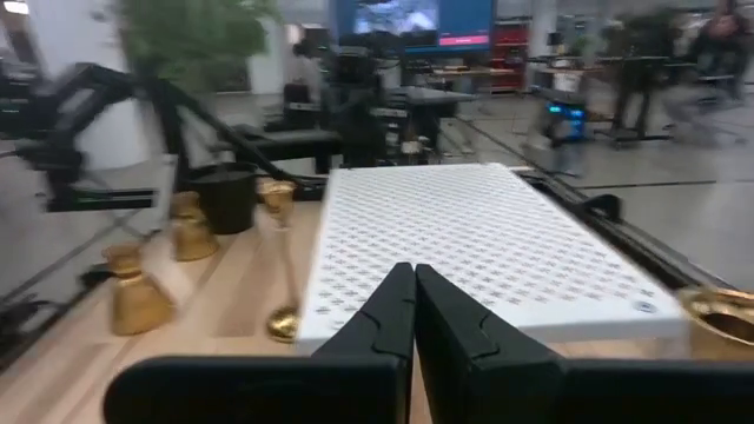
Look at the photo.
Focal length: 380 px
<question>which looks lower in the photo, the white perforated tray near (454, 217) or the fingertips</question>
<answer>The fingertips</answer>
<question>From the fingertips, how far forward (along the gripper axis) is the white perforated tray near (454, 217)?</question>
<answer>About 8.5 inches</answer>
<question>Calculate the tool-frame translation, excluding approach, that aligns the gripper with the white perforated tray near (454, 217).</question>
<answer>2.2 inches to the right; 2.5 inches down</answer>
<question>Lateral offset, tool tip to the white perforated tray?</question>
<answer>2.2 inches to the right</answer>
